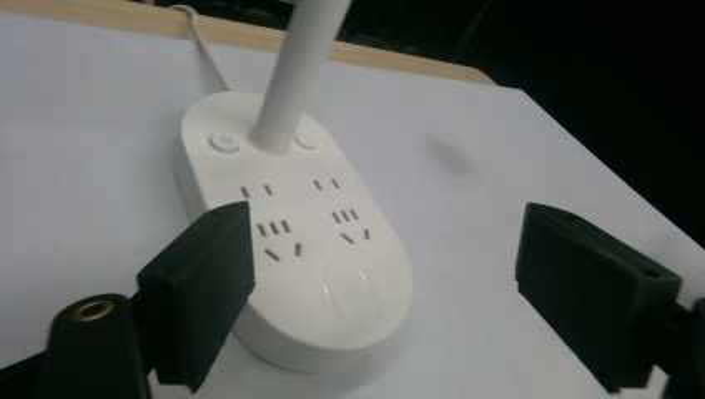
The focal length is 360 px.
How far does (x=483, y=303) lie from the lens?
25.4 centimetres

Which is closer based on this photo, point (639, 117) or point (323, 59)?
point (323, 59)

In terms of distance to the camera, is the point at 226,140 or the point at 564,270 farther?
the point at 226,140

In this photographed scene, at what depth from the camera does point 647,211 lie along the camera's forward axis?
0.53m

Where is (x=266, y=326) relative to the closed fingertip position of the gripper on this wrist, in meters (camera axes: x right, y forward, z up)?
(-0.044, 0.032, -0.044)

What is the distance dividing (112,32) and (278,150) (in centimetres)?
18.0

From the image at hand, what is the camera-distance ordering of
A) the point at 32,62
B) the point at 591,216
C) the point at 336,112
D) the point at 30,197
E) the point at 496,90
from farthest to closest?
the point at 496,90 > the point at 591,216 > the point at 336,112 > the point at 32,62 > the point at 30,197

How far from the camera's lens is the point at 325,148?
236mm

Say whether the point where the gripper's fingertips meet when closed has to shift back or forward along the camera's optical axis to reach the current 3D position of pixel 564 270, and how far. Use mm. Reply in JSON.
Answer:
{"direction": "back", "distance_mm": 31}

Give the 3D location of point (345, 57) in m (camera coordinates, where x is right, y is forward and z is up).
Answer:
(-0.010, 0.475, 0.188)

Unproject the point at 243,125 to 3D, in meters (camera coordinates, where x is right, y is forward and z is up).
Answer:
(-0.065, 0.215, 0.044)

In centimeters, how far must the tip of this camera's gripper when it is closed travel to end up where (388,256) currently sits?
8.6

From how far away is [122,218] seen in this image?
0.587 ft

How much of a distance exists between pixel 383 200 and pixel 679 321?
0.716 feet

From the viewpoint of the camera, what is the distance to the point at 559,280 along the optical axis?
3.29 inches

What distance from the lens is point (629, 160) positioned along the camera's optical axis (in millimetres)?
1058

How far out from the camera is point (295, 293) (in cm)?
15.7

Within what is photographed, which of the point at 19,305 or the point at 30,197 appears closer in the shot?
the point at 19,305

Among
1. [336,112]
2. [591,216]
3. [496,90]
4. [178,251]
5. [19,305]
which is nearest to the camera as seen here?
[178,251]

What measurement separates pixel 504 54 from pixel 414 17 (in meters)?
0.99

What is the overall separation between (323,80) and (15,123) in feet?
0.79

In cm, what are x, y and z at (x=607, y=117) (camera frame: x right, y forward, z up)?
(78.7, 110.5, 25.5)

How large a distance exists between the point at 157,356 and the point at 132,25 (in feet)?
1.16

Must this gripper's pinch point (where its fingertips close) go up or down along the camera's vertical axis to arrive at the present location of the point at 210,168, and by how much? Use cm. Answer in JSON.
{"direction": "up", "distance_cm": 2.3}

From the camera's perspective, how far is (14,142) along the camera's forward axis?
0.592 ft

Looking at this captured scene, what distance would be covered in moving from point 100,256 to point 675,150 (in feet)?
4.27

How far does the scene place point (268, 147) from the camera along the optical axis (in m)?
0.21
